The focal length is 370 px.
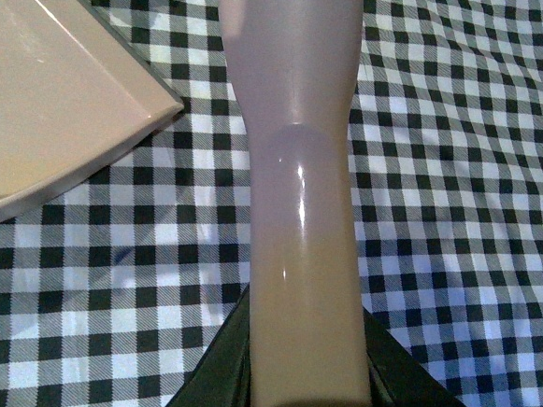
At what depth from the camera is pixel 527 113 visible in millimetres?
272

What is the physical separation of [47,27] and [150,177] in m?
0.093

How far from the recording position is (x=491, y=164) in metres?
0.250

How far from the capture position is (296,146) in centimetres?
8.3

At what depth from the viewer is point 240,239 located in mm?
194

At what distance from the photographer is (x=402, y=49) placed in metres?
0.255

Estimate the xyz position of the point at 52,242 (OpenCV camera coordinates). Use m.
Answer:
(-0.102, 0.018, 0.169)

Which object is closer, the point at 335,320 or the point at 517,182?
the point at 335,320

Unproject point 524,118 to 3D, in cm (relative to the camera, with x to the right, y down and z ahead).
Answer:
(18.2, -6.1, 27.1)

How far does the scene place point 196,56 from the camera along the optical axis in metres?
0.211

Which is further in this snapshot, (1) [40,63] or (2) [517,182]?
(2) [517,182]

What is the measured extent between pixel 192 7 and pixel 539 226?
0.263 meters

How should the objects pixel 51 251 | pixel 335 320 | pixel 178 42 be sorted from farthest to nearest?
pixel 178 42 → pixel 51 251 → pixel 335 320

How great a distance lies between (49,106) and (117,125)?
3.4cm

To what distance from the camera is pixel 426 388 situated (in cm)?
7.1

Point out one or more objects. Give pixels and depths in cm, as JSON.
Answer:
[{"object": "scoop", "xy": [39, 88], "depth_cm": 18.1}, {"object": "beige brush handle", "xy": [300, 171], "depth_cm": 8.2}]

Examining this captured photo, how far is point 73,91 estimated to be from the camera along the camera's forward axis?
185 millimetres

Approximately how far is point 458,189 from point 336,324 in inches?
7.96
